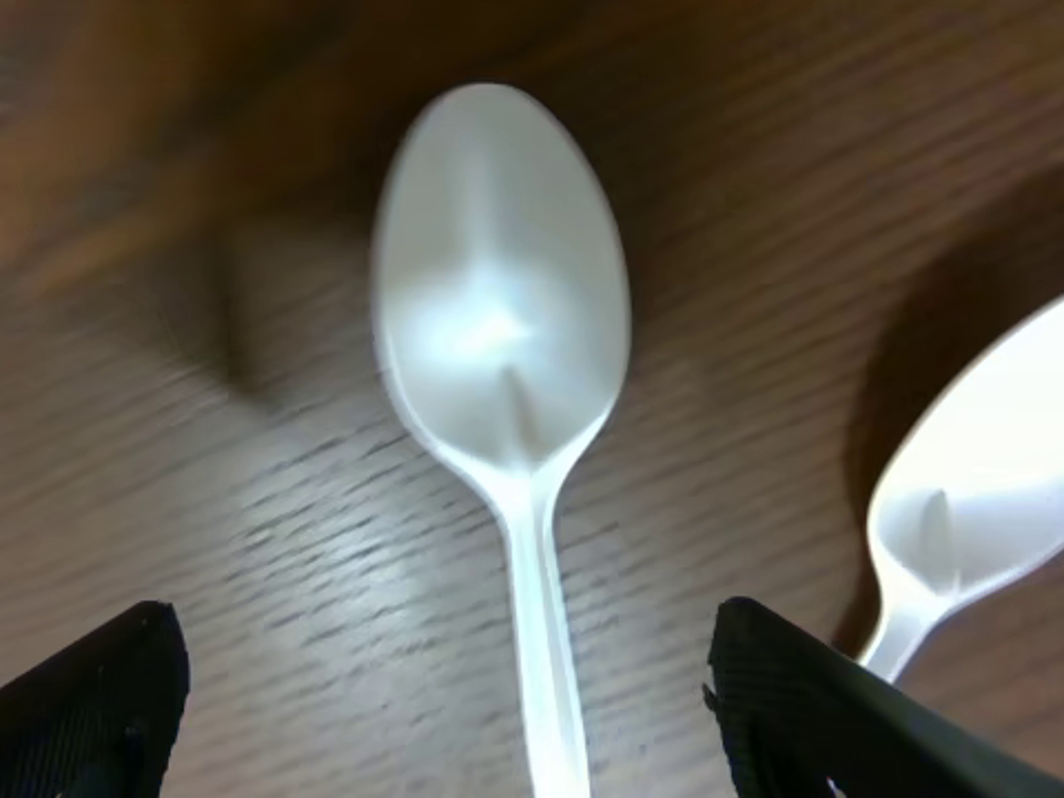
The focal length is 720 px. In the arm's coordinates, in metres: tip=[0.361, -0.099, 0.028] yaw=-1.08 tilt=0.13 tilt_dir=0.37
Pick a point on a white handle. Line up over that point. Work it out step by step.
White handle: at (557, 752)
Where the gripper would land: (431, 523)
Error right in the image ≈ 0.026 m
Error up in the image ≈ -0.053 m
Image right, in the arm's axes = (cos(yaw), sin(yaw)) = (cos(-1.08), sin(-1.08)) = (0.471, -0.882)
Image up, in the arm's axes = (-sin(yaw), cos(yaw)) = (0.882, 0.471)
Move = error right * image right + error up * image up = 0.026 * (0.471, -0.882) + (-0.053) * (0.882, 0.471) = (-0.034, -0.048) m
Target = tip + move = (0.361, -0.099) + (-0.034, -0.048) = (0.327, -0.147) m
Distance to move = sqrt((-0.034)^2 + (-0.048)^2) = 0.059 m
Lined up before the move (within 0.02 m)? 0.059 >= 0.02, so no
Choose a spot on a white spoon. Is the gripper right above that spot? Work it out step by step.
White spoon: at (1020, 455)
Where the gripper would land: (431, 523)
Error right in the image ≈ 0.099 m
Error up in the image ≈ 0.016 m
Image right, in the arm's axes = (cos(yaw), sin(yaw)) = (cos(-1.08), sin(-1.08)) = (0.471, -0.882)
Image up, in the arm's axes = (-sin(yaw), cos(yaw)) = (0.882, 0.471)
Move = error right * image right + error up * image up = 0.099 * (0.471, -0.882) + 0.016 * (0.882, 0.471) = (0.061, -0.080) m
Target = tip + move = (0.361, -0.099) + (0.061, -0.080) = (0.422, -0.179) m
Distance to move = sqrt(0.061^2 + (-0.080)^2) = 0.101 m
Lined up (within 0.02 m)? 0.101 >= 0.02, so no
